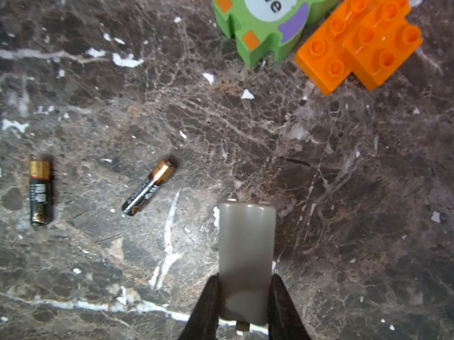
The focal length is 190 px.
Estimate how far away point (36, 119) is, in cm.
13.6
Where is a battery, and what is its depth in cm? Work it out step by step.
Pixel: (158, 176)
Endpoints: (126, 214), (171, 162)
Size in pixels = √((171 − 126)² + (214 − 162)²) = 69 px
Actual size ≈ 4.5 cm
Distance from the camera = focal length × actual size ÷ size in pixels = 190 × 4.5 ÷ 69 = 12.4 cm
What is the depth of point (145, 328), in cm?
14.4
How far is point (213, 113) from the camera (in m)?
0.131
